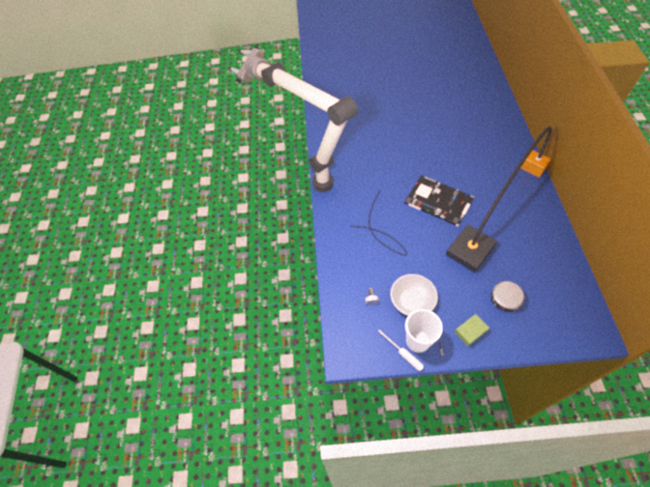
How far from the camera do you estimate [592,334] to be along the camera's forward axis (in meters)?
1.21

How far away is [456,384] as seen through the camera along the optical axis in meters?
2.08

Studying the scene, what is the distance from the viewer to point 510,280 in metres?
1.31

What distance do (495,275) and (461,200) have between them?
279 mm

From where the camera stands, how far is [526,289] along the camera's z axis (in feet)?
4.24

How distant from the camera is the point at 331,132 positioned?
121.7cm

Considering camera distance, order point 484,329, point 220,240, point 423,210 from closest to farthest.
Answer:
point 484,329 → point 423,210 → point 220,240

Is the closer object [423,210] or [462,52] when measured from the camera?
[423,210]

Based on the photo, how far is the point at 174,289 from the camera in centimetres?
240.4

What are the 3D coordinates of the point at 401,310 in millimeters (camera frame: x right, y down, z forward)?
(214, 188, 1249)

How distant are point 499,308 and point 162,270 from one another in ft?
6.05

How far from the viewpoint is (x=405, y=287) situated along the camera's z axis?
51.24 inches

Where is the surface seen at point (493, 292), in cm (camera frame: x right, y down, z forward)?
(47.4, 13.7, 125.6)

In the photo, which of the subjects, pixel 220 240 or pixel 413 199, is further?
pixel 220 240

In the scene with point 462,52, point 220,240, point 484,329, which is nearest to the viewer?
point 484,329

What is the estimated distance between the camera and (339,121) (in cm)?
112.6

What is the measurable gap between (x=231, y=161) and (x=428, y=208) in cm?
175.4

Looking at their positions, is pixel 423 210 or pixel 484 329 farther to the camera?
pixel 423 210

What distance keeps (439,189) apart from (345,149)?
0.37m

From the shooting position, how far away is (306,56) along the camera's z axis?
1.90 m

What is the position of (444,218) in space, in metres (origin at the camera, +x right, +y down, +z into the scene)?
(0.380, -0.078, 1.422)

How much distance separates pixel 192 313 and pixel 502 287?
63.64 inches

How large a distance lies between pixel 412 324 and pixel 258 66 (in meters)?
0.90
